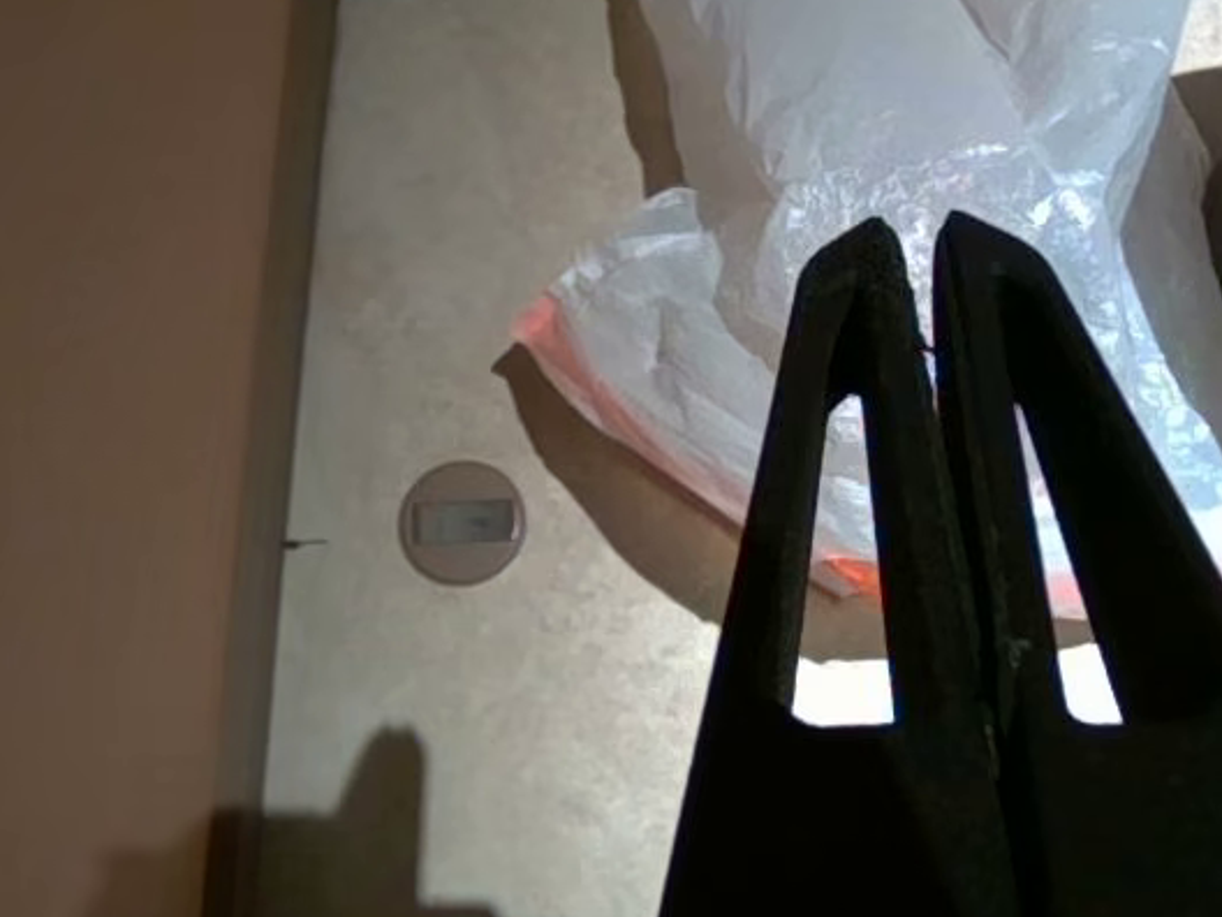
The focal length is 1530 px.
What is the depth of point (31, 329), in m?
0.478
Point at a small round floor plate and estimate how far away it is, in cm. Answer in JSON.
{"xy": [459, 522], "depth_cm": 76.6}
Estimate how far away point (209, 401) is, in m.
0.648
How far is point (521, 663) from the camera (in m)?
0.744
